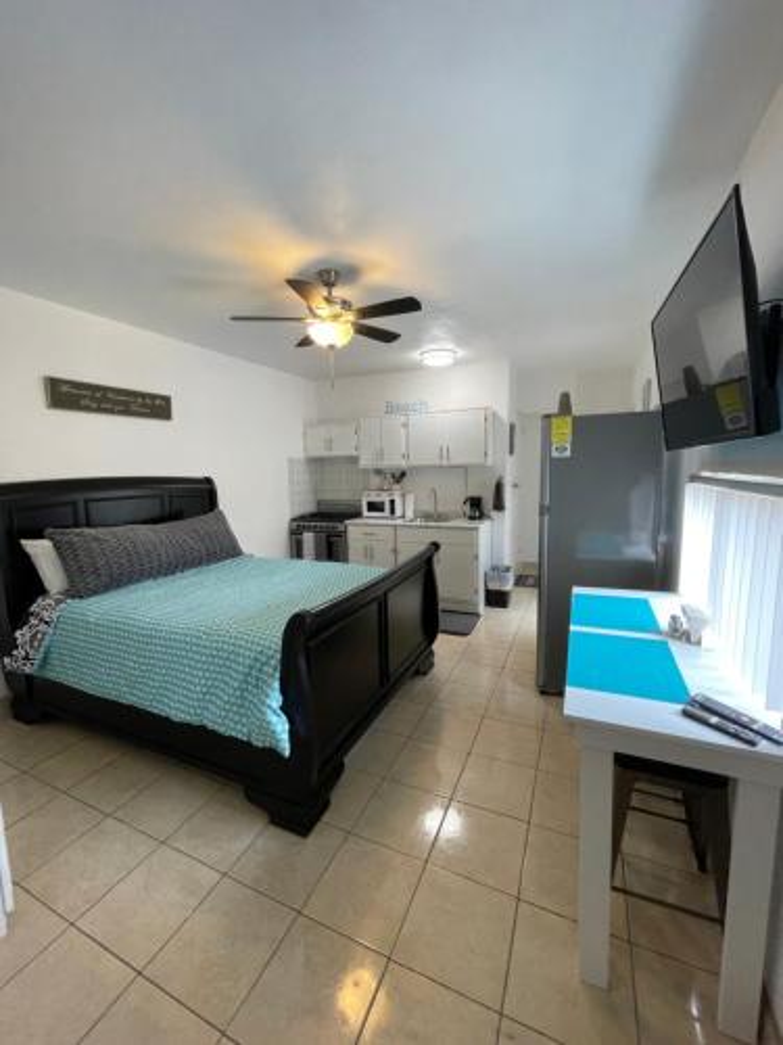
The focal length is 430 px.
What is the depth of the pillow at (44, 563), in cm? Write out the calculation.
Edges: (32, 539), (62, 595)
Actual size ≈ 37.0 cm
Size in pixels = √((62 - 32)² + (595 - 539)²) = 64 px
Distance from the camera = focal length × actual size / size in pixels = 430 × 37.0 / 64 = 248.6 cm
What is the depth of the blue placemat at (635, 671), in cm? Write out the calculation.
Edges: (567, 657), (682, 673)
Actual size ≈ 36.7 cm
Size in pixels = √((682 - 567)² + (673 - 657)²) = 116 px
Distance from the camera = focal length × actual size / size in pixels = 430 × 36.7 / 116 = 136.0 cm
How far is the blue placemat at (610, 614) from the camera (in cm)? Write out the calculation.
Edges: (569, 608), (656, 616)
Actual size ≈ 37.1 cm
Size in pixels = √((656 - 569)² + (616 - 608)²) = 87 px
Distance from the camera = focal length × actual size / size in pixels = 430 × 37.1 / 87 = 183.4 cm
